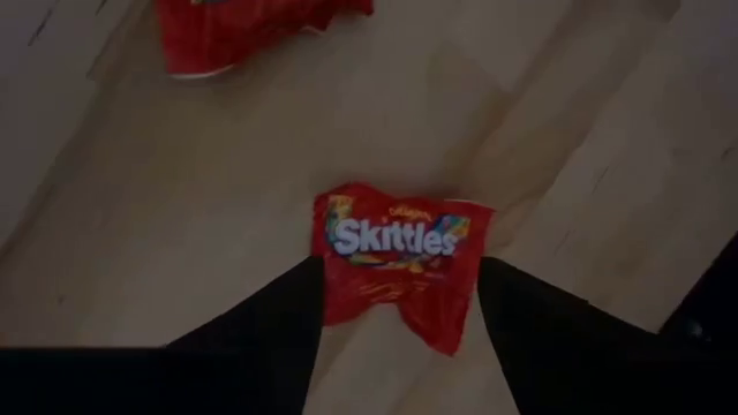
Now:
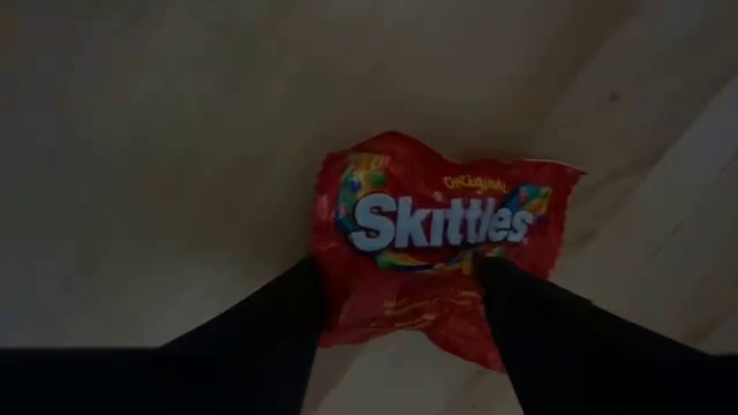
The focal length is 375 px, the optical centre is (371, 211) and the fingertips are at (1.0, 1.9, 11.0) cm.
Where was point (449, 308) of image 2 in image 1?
[410, 288]
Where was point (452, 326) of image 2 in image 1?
[415, 302]
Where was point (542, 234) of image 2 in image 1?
[467, 251]
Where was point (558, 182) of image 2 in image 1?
[474, 215]
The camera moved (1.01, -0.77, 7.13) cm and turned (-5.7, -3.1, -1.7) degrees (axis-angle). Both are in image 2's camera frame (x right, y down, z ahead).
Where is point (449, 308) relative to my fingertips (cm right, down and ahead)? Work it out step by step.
Same point in image 1: (410, 288)
Lens distortion: small
With the camera's turn undone = (410, 288) rotated by (5.7, 3.1, 1.7) degrees = (428, 252)
Shift in y = 252 - 308 = -56 px
Pixels from centre = 252 - 211 = 41 px
Depth = (focal length * move down - pixels from centre * move ahead) / shift = (375 * (-0.77) - 41 * 7.13) / (-56) = (-288.75 - 292.33) / (-56) = -581.08 / (-56) = 10.4 cm
Right of the camera = (x - centre x) * depth / focal length = (449 - 371) * 10.4 / 375 = 2.2 cm
Down from the camera = (y - centre y) * depth / focal length = (308 - 211) * 10.4 / 375 = 2.7 cm
From the fingertips = (right, down, depth) - fingertips = (2.2, 2.7, 10.4) - (1.0, 1.9, 11.0) = (1.2, 0.8, -0.6) cm
Would closing now pinch that exact spot? yes
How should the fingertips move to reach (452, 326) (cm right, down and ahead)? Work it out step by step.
Same point in image 1: (415, 302)
Lens distortion: small
With the camera's turn undone = (415, 302) rotated by (5.7, 3.1, 1.7) degrees = (433, 265)
Shift in y = 265 - 326 = -61 px
Pixels from centre = 265 - 211 = 54 px
Depth = (focal length * move down - pixels from centre * move ahead) / shift = (375 * (-0.77) - 54 * 7.13) / (-61) = (-288.75 - 385.02) / (-61) = -673.77 / (-61) = 11.0 cm
Right of the camera = (x - centre x) * depth / focal length = (452 - 371) * 11.0 / 375 = 2.4 cm
Down from the camera = (y - centre y) * depth / focal length = (326 - 211) * 11.0 / 375 = 3.4 cm
From the fingertips = (right, down, depth) - fingertips = (2.4, 3.4, 11.0) - (1.0, 1.9, 11.0) = (1.4, 1.5, 0.0) cm
Would closing now pinch that exact spot? maybe
